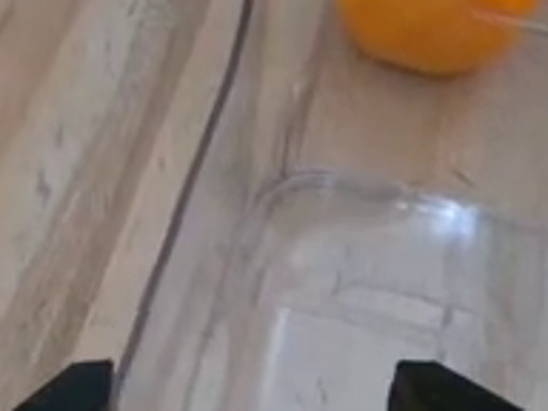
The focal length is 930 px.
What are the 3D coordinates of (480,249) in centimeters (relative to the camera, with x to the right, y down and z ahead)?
(6.4, 1.4, 30.2)

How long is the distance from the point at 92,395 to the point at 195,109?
23.5 cm

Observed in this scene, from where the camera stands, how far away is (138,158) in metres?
0.304

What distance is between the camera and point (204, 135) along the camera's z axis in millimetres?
312

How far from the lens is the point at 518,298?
0.292m

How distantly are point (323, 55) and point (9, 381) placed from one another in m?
0.169

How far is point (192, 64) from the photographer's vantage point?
334 millimetres

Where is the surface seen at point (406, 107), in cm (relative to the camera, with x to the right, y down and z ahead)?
(4.5, -3.4, 33.6)

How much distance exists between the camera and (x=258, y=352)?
26.6cm

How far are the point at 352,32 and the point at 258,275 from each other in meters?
0.103

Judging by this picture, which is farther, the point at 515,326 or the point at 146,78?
the point at 146,78

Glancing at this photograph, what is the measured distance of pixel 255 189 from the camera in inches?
11.92

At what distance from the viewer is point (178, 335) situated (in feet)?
0.871

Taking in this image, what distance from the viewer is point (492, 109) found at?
34.1cm

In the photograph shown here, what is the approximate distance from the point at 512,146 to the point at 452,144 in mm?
21

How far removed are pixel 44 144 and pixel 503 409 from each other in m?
0.235

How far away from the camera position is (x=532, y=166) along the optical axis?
327 millimetres

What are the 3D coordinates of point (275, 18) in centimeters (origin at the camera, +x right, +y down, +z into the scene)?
(-0.1, -7.1, 35.5)

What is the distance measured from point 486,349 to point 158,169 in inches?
4.55
